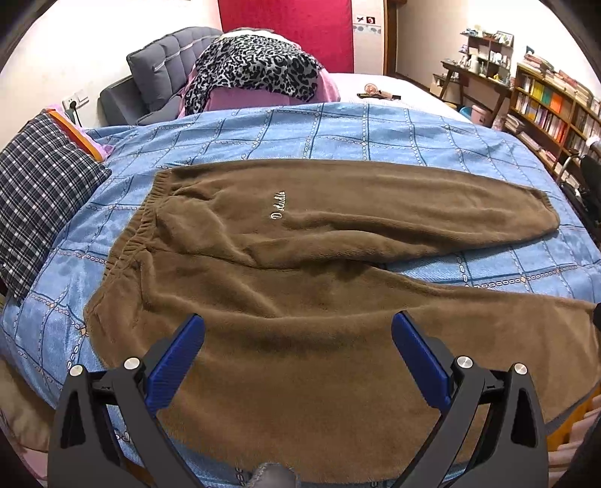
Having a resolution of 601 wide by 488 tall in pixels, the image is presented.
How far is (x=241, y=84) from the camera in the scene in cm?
81.2

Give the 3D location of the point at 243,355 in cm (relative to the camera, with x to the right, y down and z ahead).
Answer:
(-5.2, 10.4, 20.2)

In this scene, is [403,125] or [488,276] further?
[403,125]

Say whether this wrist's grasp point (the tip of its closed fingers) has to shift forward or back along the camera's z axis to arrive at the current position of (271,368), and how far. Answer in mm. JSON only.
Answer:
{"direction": "forward", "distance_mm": 64}

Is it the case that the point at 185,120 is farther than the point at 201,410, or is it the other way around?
the point at 185,120

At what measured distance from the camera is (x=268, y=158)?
0.46m

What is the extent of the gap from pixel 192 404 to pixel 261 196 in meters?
0.31

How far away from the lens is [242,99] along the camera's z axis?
2.761 ft

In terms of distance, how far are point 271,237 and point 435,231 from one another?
0.745ft

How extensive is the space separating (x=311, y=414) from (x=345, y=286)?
0.14 meters

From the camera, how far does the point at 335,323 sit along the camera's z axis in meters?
0.21

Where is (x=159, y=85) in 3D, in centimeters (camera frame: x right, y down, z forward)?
(-78.1, -92.0, 88.7)

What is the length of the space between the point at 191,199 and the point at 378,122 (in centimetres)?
50.2

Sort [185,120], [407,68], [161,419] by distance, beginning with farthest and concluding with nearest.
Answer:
[407,68]
[185,120]
[161,419]

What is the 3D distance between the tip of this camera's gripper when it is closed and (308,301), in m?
0.12

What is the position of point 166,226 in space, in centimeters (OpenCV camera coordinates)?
(-19.3, -3.1, 30.3)

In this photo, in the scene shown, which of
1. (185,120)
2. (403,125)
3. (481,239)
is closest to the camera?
(481,239)

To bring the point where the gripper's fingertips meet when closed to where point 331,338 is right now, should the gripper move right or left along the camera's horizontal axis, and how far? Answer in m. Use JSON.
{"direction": "right", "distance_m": 0.032}

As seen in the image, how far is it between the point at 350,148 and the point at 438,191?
21.7cm

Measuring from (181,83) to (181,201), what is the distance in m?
1.43

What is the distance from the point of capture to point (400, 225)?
287 mm

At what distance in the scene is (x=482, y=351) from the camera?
17.5 centimetres

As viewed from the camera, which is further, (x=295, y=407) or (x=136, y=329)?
(x=136, y=329)

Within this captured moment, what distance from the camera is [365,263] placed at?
0.27 metres

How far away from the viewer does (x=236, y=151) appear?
1.607 feet

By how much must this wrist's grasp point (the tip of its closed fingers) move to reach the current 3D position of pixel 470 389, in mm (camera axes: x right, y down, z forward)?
(54, 10, -84)

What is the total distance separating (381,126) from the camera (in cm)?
52.1
